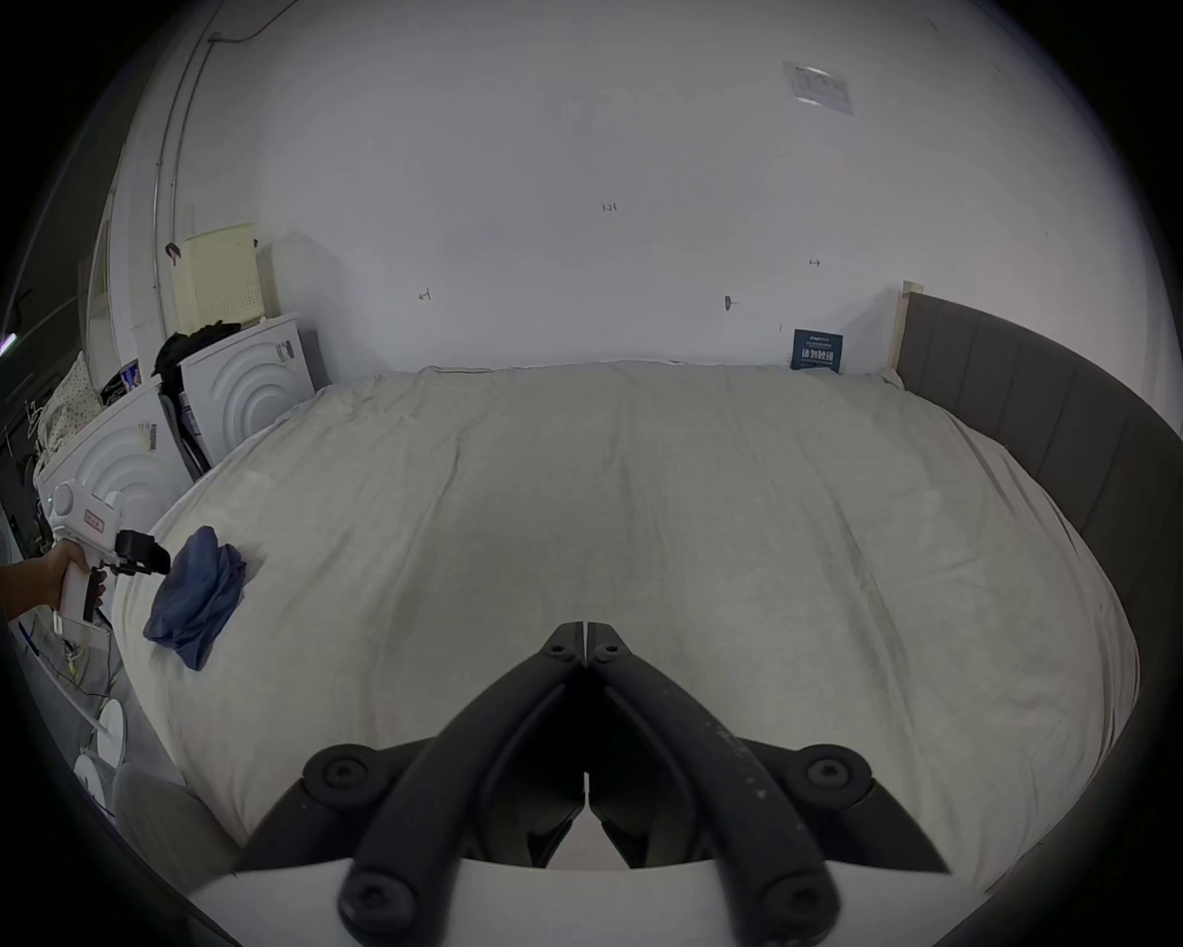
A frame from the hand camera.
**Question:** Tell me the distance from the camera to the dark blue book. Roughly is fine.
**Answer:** 92 cm

